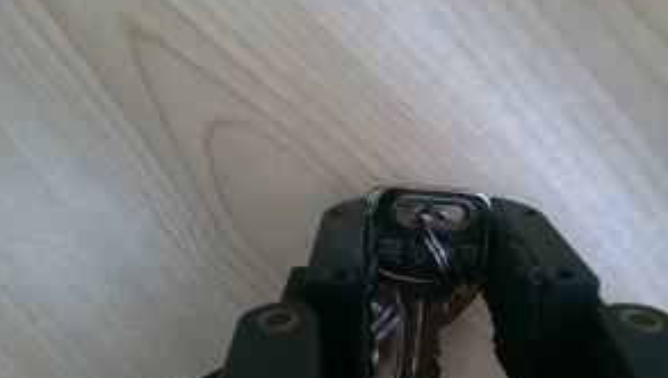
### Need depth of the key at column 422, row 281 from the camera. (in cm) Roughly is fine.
9 cm

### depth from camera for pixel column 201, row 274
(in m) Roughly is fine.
0.12 m

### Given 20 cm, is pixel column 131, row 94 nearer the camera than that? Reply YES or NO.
YES

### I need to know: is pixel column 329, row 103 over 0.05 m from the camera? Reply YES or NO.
YES

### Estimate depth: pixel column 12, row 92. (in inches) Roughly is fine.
5 in

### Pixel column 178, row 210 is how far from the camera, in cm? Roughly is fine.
12 cm

